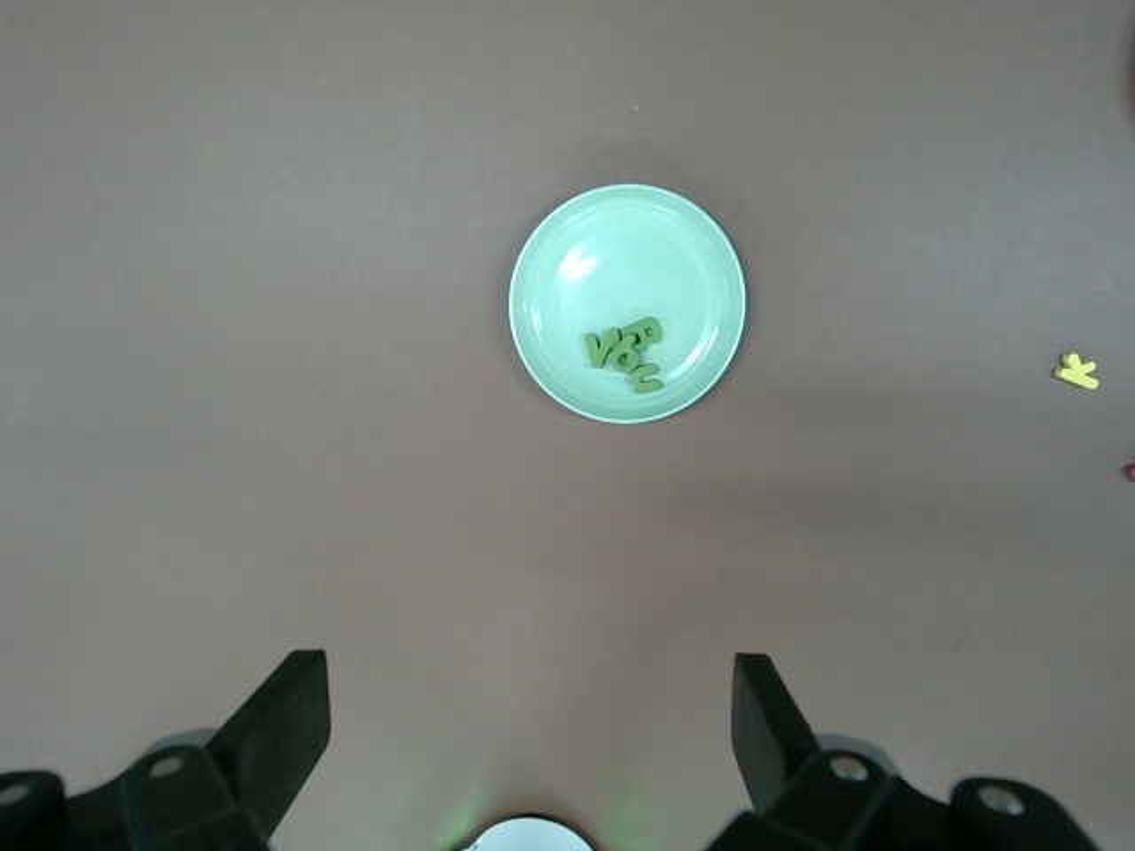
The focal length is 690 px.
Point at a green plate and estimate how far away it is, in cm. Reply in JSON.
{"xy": [603, 250], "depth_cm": 59.5}
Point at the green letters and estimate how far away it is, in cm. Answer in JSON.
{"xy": [625, 351], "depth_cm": 60.2}
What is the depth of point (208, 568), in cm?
69.1
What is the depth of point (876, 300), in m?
0.589
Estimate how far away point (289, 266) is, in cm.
62.3
